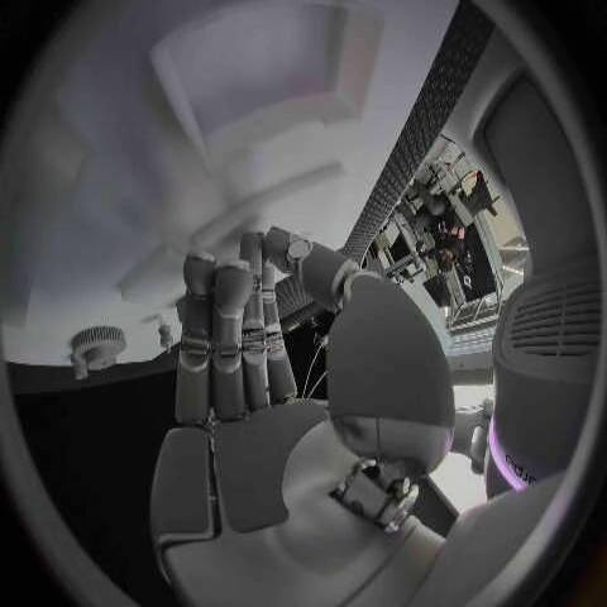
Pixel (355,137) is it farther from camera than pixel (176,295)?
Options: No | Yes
No
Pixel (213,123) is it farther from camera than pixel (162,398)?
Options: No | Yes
No
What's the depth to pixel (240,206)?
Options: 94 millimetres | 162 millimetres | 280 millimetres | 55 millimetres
94 millimetres
